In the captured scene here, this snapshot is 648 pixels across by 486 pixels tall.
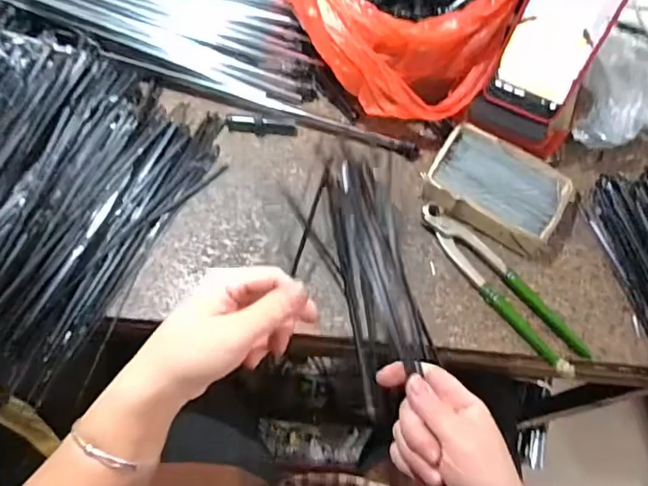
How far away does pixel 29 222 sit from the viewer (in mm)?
468

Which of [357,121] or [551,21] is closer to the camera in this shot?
[551,21]

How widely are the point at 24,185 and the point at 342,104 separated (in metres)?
0.328

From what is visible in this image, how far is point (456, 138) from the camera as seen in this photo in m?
0.537

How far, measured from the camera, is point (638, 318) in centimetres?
50.1

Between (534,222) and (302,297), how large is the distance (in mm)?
296

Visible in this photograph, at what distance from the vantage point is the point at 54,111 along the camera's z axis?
49.1 centimetres

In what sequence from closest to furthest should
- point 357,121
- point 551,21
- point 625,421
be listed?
1. point 551,21
2. point 357,121
3. point 625,421

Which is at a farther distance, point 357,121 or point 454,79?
point 357,121

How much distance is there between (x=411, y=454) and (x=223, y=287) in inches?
6.75

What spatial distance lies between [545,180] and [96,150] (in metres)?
0.442

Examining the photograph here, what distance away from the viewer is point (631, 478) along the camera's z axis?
118.1 cm

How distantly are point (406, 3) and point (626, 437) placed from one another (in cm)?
112.5

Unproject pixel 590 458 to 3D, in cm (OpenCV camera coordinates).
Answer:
(63.3, 51.3, 123.2)

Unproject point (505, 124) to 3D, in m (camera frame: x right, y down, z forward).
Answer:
(0.186, -0.122, 0.532)

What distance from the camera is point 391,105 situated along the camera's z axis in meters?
0.523

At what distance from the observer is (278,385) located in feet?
3.985

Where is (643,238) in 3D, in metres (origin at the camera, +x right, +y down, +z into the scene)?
(0.322, -0.004, 0.524)

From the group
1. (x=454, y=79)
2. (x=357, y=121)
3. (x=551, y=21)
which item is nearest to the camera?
(x=551, y=21)

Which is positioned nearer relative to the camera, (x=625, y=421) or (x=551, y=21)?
(x=551, y=21)

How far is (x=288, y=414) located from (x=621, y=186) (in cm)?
89.5

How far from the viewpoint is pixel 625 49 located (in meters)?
0.544

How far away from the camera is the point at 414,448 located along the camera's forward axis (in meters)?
0.349
